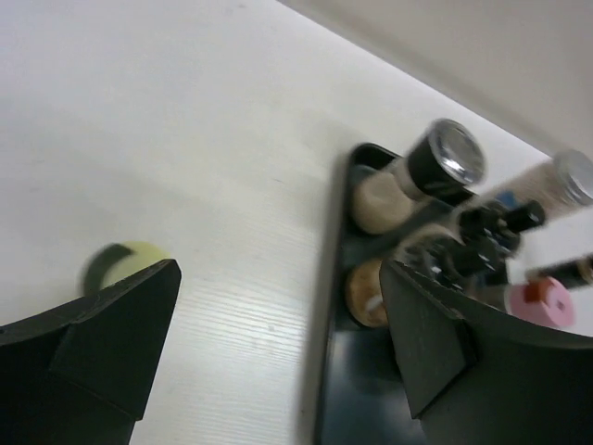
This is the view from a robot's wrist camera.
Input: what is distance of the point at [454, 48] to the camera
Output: around 530mm
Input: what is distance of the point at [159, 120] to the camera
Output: around 343mm
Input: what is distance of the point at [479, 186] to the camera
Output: around 521mm
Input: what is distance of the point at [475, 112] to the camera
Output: around 619mm
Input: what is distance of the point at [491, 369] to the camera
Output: around 66mm
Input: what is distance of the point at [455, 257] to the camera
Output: around 264mm
